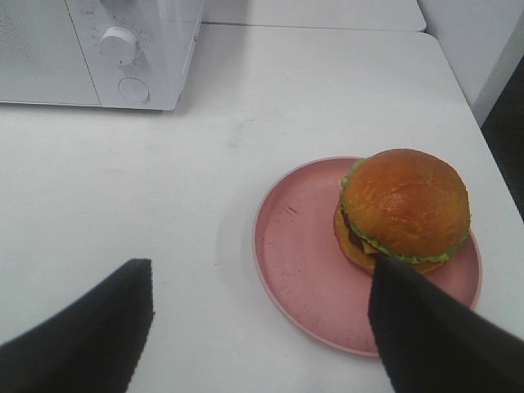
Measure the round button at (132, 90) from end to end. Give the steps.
True size ≈ 3.6 cm
Edges: (119, 90), (148, 90)
Size in the image = 148 - 119 = 29 px
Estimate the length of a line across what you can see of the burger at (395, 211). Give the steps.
True size ≈ 11.7 cm
Edges: (335, 212), (468, 210)
Size in the image = √((468 - 335)² + (212 - 210)²) = 133 px
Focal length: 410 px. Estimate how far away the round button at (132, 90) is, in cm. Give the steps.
Depth = focal length × true size / size in the image = 410 × 3.6 / 29 = 50.9 cm
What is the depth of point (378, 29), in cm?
69.4
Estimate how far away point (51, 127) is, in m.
0.517
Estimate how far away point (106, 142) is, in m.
0.502
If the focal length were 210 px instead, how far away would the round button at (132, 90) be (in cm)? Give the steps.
Depth = focal length × true size / size in the image = 210 × 3.6 / 29 = 26.1 cm
